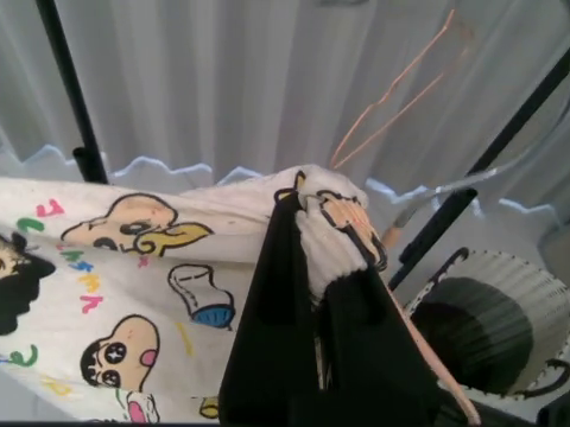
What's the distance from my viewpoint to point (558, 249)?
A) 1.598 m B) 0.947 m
A
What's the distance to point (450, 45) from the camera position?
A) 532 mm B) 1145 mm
B
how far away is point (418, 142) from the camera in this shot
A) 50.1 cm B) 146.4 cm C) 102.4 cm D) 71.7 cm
B
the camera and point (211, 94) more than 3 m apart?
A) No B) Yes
A
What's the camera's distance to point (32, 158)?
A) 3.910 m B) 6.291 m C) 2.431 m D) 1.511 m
D
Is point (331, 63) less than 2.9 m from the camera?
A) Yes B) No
A
